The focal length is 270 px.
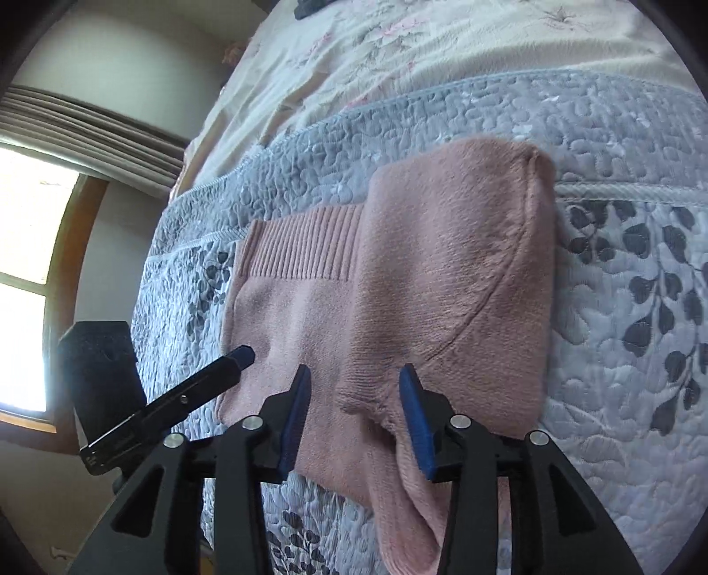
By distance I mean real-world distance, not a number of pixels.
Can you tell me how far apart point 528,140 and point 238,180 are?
0.433 metres

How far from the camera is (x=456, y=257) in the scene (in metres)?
0.139

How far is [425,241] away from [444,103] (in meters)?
0.222

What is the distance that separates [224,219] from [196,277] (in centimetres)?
11.6

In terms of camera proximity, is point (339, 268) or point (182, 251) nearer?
point (339, 268)

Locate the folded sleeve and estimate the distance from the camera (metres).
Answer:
(451, 283), 0.140 metres

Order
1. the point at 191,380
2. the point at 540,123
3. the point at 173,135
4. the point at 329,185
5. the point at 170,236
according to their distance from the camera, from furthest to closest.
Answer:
the point at 173,135 → the point at 170,236 → the point at 329,185 → the point at 540,123 → the point at 191,380

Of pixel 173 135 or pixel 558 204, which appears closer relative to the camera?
pixel 558 204

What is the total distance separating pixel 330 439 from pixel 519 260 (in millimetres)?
211

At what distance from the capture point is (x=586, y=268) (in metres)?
0.139

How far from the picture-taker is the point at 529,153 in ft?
0.401

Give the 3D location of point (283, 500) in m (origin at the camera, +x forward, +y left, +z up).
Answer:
(0.231, 0.077, -0.217)

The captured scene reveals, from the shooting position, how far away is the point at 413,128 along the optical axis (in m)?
0.266

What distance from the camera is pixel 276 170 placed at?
356mm

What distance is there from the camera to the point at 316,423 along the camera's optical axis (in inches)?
9.39

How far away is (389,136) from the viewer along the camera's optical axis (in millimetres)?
284

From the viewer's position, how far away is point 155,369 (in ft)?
1.638

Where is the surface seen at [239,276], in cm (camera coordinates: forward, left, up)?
(32.3, 14.6, 3.2)
